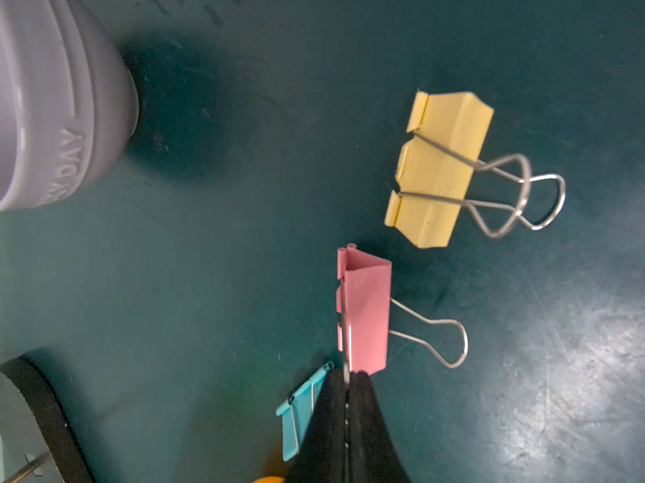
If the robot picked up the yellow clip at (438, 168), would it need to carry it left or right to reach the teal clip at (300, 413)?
left

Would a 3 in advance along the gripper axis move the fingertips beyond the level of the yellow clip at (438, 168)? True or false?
true

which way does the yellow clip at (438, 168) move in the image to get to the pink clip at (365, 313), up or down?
down

